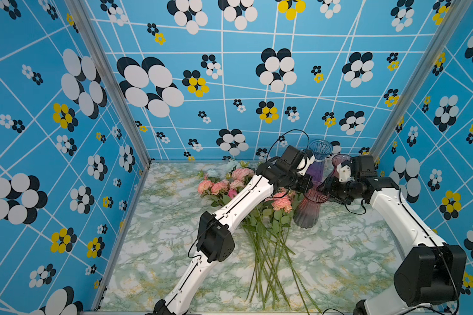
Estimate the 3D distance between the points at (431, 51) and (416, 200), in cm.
54.9
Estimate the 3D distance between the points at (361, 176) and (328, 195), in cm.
21.8
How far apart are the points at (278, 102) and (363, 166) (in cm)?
49.6
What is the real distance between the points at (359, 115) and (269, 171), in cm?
65.6
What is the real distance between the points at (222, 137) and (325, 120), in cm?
49.4
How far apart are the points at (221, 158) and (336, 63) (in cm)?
68.2
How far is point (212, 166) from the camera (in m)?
1.210
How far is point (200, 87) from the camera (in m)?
0.965
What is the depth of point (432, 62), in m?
0.838
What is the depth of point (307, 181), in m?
0.772
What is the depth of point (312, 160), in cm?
81.5
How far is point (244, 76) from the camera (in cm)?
92.9
